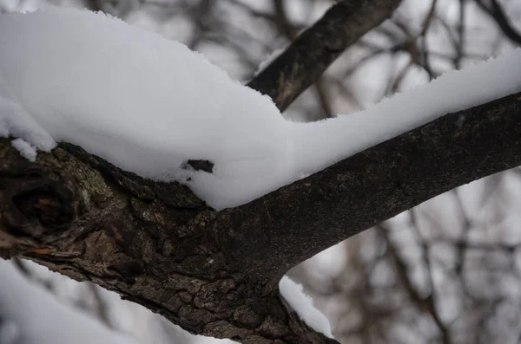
Depth of the snow pile at (304, 306) from the viewer? Answer: about 80.9 centimetres
I want to know how far the spot at pixel (392, 105) is from the snow pile at (304, 306). Answer: about 26.0 centimetres
What's the range from the camera to the spot at pixel (4, 293)? Answer: about 96.0 centimetres
How far back from the lens is the spot at pixel (392, 105)? Answer: about 67.5 centimetres
